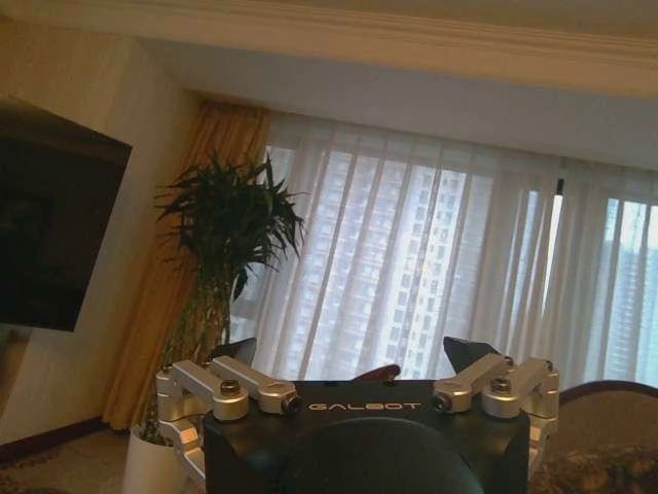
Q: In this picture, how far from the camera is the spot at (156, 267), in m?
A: Close to 2.586 metres.
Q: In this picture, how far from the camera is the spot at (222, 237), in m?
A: Close to 1.876 metres.
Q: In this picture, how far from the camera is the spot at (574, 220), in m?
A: Close to 2.482 metres.
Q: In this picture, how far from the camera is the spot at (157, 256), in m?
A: Close to 2.598 metres.
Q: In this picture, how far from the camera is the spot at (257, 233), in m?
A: Close to 1.937 metres.
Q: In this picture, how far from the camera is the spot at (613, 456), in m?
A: Close to 1.485 metres.
